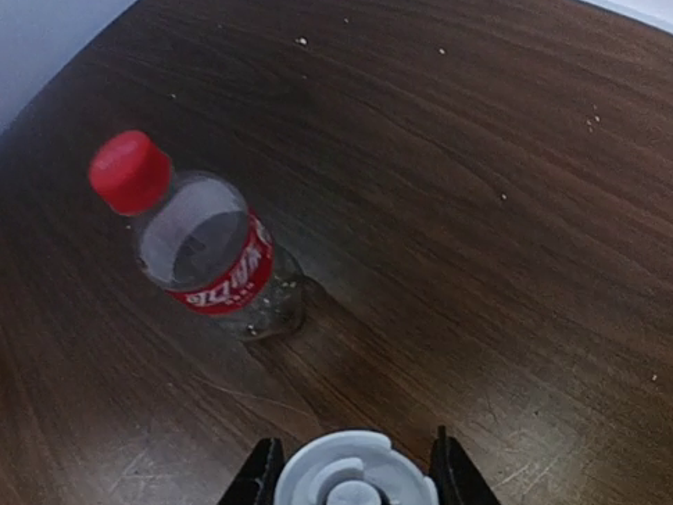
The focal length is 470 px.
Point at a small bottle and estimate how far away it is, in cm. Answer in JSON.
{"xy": [207, 250], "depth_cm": 19.7}
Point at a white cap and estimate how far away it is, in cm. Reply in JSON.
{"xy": [348, 486], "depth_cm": 7.5}
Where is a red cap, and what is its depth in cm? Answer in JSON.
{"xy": [129, 172], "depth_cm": 16.2}
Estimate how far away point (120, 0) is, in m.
0.644
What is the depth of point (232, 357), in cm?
28.5
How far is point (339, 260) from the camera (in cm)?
30.4
